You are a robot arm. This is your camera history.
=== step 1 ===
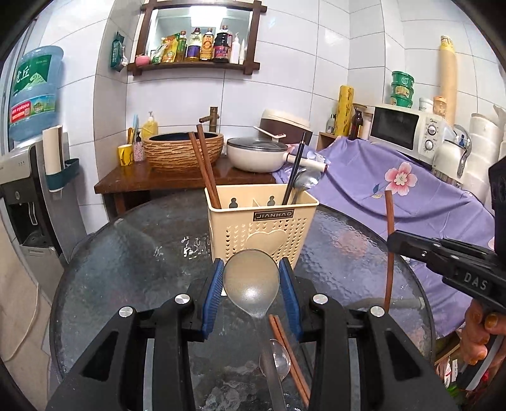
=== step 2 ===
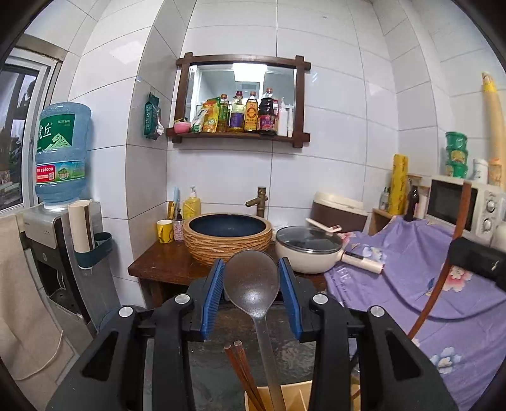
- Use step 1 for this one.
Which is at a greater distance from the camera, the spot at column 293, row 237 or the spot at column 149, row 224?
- The spot at column 149, row 224.
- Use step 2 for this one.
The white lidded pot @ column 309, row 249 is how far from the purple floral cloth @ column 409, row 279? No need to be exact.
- ~19 in.
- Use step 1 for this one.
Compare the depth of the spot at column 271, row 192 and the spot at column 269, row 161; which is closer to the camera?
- The spot at column 271, row 192.
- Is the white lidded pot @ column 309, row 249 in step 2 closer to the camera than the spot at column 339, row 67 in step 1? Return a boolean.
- True
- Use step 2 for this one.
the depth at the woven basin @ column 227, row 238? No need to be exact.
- ~26 in.
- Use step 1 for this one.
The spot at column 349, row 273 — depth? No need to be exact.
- ~14 in.
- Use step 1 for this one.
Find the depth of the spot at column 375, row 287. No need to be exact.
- ~12 in.
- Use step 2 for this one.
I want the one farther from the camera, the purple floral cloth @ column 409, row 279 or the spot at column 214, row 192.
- The spot at column 214, row 192.
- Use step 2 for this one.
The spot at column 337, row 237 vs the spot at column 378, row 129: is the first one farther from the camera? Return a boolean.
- False
